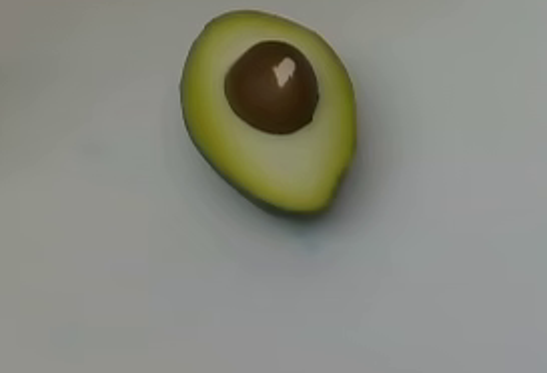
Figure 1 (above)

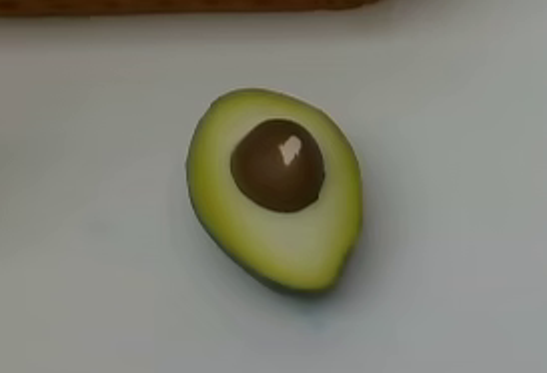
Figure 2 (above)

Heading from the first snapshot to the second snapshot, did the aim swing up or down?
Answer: Up.
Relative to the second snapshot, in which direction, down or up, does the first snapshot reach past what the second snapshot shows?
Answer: Down.
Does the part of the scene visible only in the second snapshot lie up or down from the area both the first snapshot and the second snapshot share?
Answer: Up.
